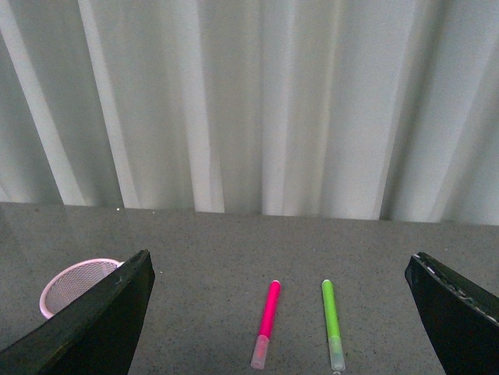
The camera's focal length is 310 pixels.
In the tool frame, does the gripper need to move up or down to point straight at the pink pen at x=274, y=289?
down

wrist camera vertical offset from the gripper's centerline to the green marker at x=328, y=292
down 280 millimeters

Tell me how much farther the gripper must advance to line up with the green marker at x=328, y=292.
238 millimeters

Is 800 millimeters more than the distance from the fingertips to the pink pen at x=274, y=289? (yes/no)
yes

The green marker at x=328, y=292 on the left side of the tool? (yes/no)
no

